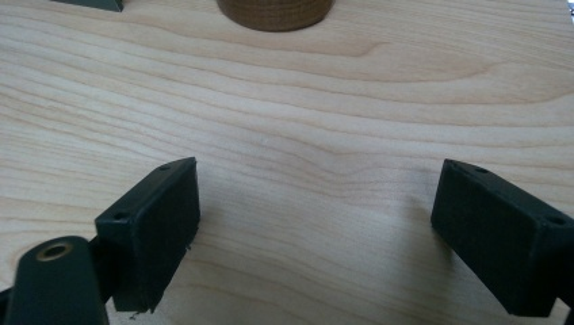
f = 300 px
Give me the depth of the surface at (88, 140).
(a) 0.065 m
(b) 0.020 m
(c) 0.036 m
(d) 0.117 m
(d) 0.117 m
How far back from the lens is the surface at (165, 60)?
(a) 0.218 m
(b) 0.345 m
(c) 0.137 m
(c) 0.137 m
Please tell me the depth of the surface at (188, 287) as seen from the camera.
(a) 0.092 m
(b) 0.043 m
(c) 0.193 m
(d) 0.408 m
(a) 0.092 m
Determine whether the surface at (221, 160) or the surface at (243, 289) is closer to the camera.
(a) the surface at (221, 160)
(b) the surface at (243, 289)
(b) the surface at (243, 289)
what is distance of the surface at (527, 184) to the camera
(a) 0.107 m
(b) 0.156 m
(a) 0.107 m
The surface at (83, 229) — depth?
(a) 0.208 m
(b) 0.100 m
(b) 0.100 m
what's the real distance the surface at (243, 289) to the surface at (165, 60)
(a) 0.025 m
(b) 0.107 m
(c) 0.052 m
(b) 0.107 m
